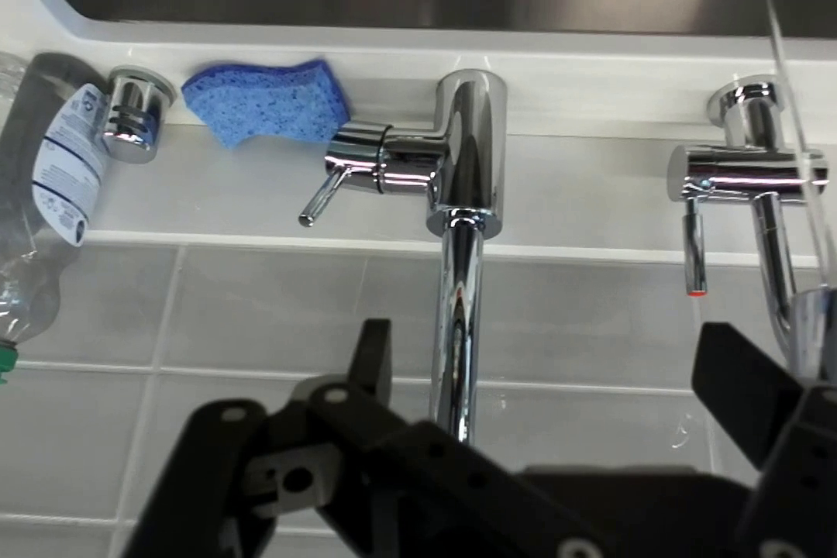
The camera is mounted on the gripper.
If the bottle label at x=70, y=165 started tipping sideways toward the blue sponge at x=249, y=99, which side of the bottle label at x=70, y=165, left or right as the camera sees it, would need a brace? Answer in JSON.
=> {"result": "right"}
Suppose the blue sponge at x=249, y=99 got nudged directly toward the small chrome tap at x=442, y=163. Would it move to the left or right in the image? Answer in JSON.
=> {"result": "right"}
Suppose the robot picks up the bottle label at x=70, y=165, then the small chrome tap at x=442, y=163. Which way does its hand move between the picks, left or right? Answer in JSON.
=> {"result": "right"}
